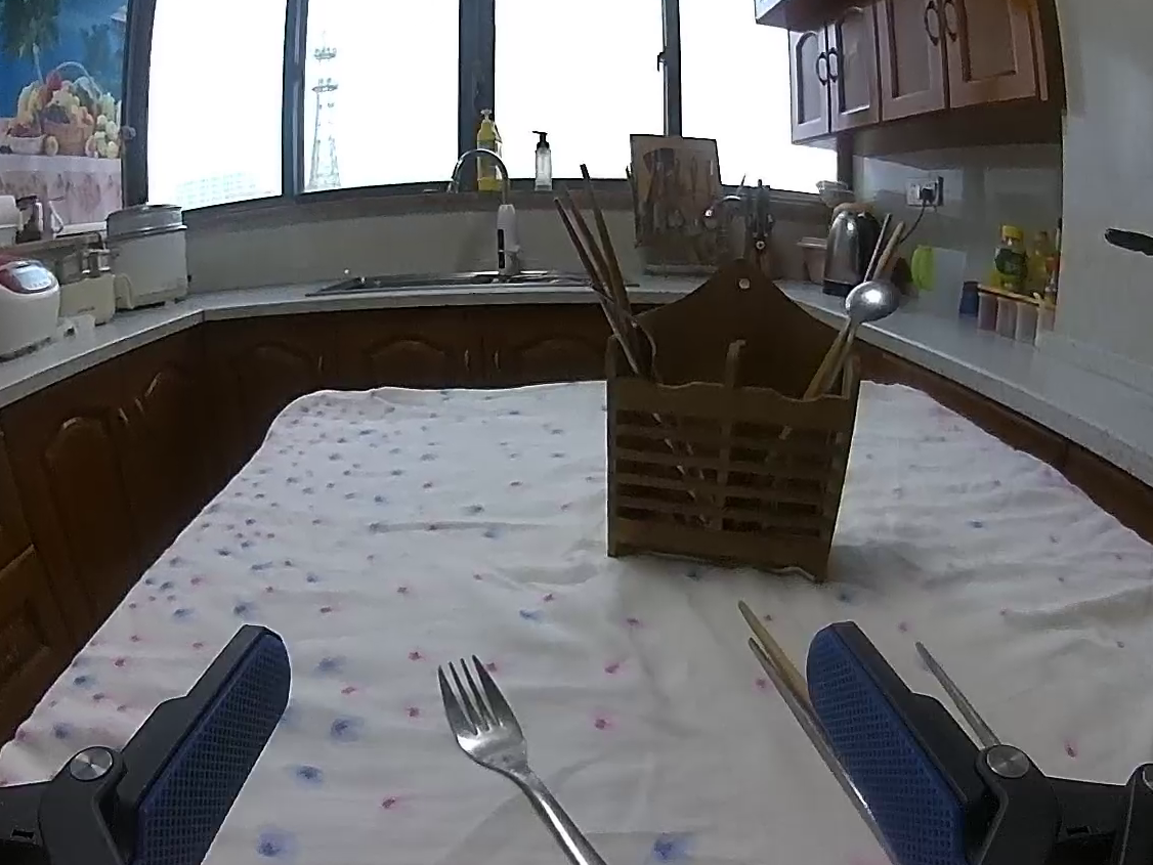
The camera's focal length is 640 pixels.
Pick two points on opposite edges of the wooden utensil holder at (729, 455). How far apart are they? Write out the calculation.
Physical size ~ 18.4 cm
Opposite edges: (678, 558), (711, 275)
Apparent size = sqrt((711 - 678)**2 + (558 - 275)**2) = 285 px
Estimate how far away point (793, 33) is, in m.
1.67
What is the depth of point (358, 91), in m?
1.85
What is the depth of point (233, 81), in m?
1.78
